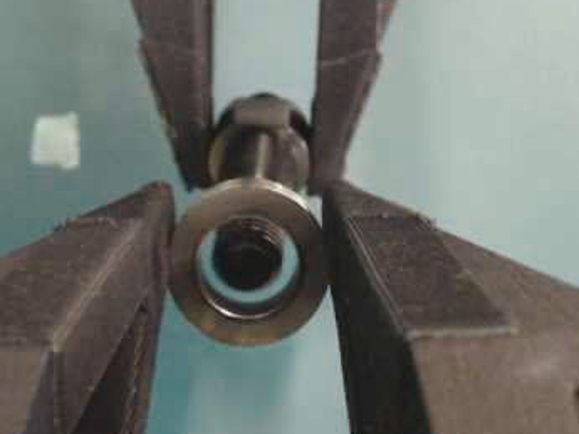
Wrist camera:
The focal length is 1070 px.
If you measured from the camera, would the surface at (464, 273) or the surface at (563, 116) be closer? The surface at (464, 273).
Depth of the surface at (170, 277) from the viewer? 6.4 inches.
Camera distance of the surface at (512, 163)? 11.7 inches.
